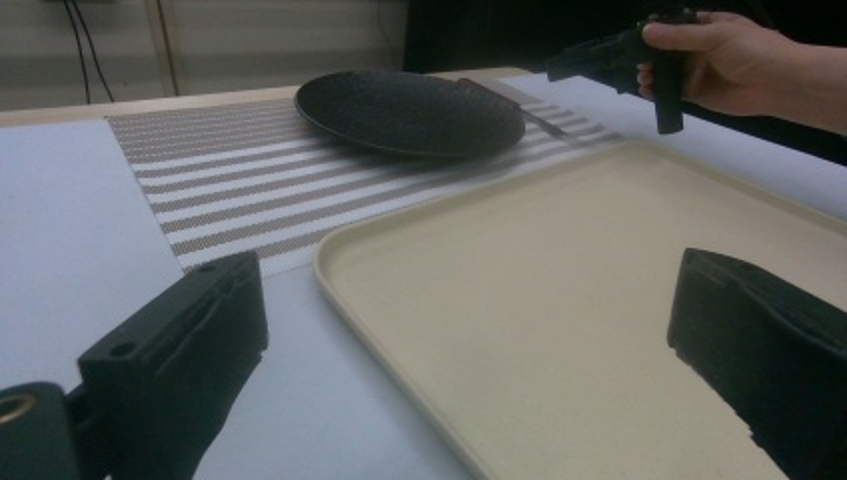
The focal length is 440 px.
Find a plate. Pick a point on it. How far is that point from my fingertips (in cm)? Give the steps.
Where the fingertips would meet: at (460, 269), depth ≈ 11.4 cm
Plate: at (410, 111), depth ≈ 43.4 cm
Forward = object depth - fingertip depth = 43.4 - 11.4 = 32.0 cm
Right of the fingertips ≈ -2.3 cm
Down from the fingertips ≈ -13.7 cm
Total distance = √(forward² + right² + down²) = √(32.0² + (-2.3)² + (-13.7)²) = 34.9 cm
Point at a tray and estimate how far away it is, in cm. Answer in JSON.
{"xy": [558, 291], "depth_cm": 24.6}
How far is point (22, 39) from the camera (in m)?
1.045
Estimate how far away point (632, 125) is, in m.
0.517
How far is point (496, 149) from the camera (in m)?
0.362
